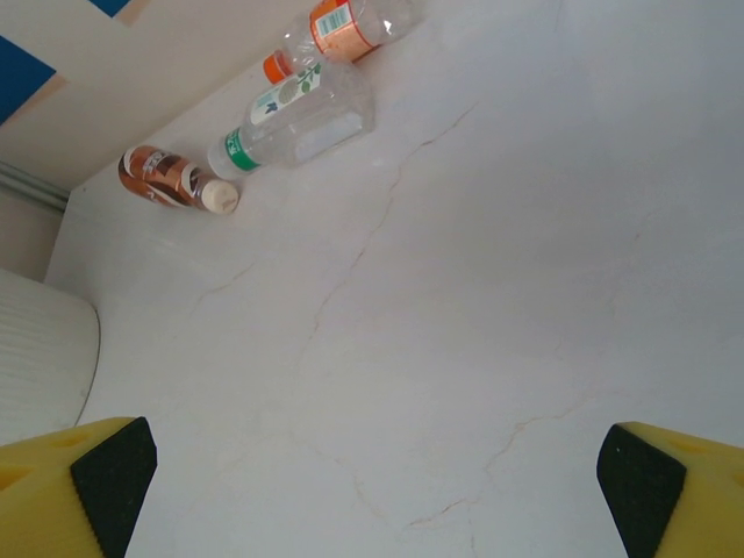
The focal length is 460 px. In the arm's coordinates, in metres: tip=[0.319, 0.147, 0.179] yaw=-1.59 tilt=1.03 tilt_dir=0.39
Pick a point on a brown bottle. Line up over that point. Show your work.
Brown bottle: pixel (176, 177)
Going straight down, the gripper lands at: (565, 471)
Error right in the picture ~ -0.320 m
Error up in the picture ~ 0.279 m
Picture right, in the arm's axes = (cos(yaw), sin(yaw)) = (cos(-1.59), sin(-1.59)) = (-0.019, -1.000)
Picture up, in the arm's axes = (-sin(yaw), cos(yaw)) = (1.000, -0.019)
Move = error right * picture right + error up * picture up = -0.320 * (-0.019, -1.000) + 0.279 * (1.000, -0.019) = (0.285, 0.315) m
Goal = tip + move = (0.319, 0.147) + (0.285, 0.315) = (0.604, 0.462) m
Distance to move = sqrt(0.285**2 + 0.315**2) = 0.425 m
Lined up before the move (within 0.02 m)? 0.425 >= 0.02, so no
